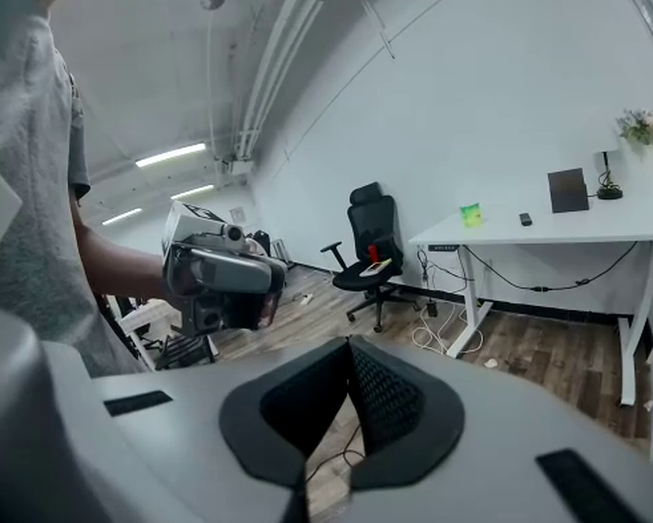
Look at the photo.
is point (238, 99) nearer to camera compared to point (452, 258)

No

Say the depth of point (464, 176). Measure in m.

1.03m

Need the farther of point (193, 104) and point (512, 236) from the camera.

Point (193, 104)

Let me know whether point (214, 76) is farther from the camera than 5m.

No

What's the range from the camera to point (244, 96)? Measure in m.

2.51m

